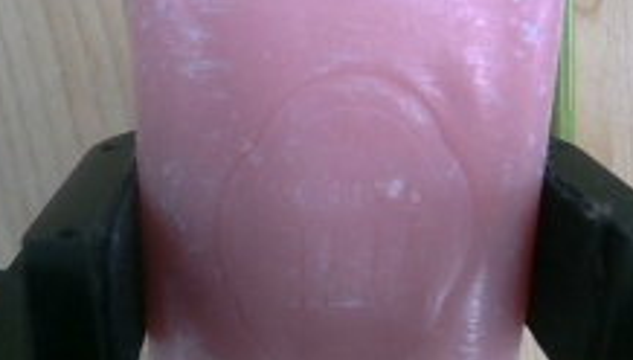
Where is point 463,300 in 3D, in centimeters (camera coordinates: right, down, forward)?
(1.8, 1.4, 7.7)

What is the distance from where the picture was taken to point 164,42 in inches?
2.63

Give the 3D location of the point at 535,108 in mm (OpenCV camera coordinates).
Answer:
(25, -8, 72)

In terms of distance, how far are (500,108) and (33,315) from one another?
0.06 metres

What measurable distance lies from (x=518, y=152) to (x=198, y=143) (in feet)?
0.12

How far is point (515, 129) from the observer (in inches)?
2.84

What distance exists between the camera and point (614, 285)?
6.9cm

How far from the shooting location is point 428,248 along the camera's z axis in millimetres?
75

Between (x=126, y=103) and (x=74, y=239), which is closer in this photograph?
(x=74, y=239)

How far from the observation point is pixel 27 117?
155 millimetres

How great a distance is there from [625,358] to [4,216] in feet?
0.47

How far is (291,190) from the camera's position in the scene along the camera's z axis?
0.234 feet

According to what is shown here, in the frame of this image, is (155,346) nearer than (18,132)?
Yes

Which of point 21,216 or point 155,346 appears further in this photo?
point 21,216

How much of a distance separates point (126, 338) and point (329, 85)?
0.04 m

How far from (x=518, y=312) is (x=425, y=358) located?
1.3 centimetres

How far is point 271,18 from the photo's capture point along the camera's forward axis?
66 millimetres

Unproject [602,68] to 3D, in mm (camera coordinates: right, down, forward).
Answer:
(83, -33, 185)

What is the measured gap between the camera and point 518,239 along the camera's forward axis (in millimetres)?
78

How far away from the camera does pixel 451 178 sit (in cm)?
7.3
